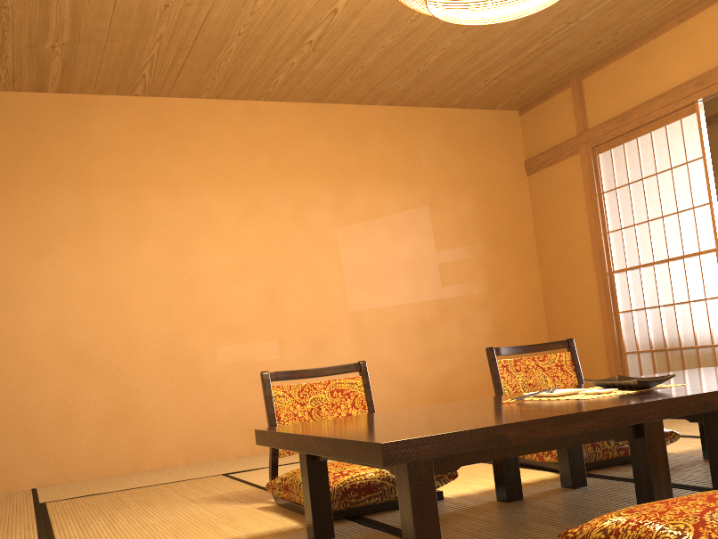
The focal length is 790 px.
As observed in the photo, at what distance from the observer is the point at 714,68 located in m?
4.81

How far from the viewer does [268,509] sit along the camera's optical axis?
3.10 meters

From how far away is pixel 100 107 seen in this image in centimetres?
531

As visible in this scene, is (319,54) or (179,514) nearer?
(179,514)

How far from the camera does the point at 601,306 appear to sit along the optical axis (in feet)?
19.1

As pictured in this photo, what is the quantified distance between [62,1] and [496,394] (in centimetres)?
290

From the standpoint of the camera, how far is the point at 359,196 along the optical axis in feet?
19.6

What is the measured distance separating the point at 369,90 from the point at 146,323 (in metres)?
2.30

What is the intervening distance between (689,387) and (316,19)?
10.2 ft

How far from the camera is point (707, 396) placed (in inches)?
80.6

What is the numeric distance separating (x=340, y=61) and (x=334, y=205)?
1113 mm

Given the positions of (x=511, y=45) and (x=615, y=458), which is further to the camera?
(x=511, y=45)

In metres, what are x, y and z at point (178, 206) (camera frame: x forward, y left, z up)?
(5.42, 1.23, 0.43)

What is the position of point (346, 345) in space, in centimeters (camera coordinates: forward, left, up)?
(573, 9, -55)

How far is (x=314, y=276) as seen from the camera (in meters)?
5.72

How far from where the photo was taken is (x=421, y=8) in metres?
2.78

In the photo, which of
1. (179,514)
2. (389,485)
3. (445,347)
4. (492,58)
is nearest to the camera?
(389,485)

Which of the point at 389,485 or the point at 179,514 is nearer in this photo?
the point at 389,485

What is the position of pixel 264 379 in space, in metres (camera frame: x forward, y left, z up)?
(3.27, 0.39, -0.46)

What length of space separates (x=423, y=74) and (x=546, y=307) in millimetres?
2172

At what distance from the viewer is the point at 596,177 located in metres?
5.85

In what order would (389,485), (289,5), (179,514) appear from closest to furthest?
1. (389,485)
2. (179,514)
3. (289,5)

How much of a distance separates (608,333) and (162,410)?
10.5 ft
